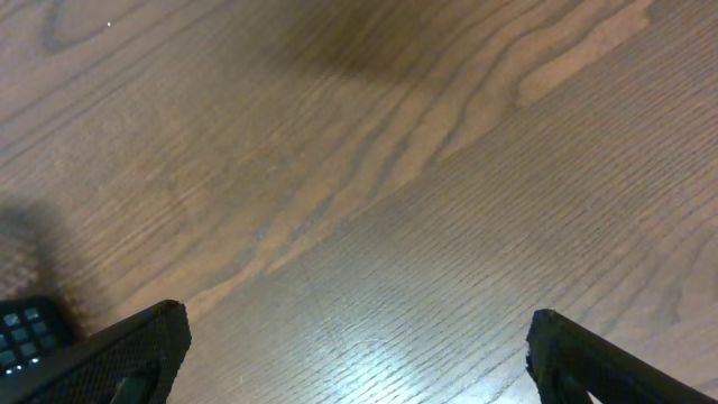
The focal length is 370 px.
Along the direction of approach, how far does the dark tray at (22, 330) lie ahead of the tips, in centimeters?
12.5
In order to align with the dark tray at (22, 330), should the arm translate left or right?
left
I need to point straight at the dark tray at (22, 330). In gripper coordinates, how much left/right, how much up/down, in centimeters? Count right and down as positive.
-24.2, 12.3
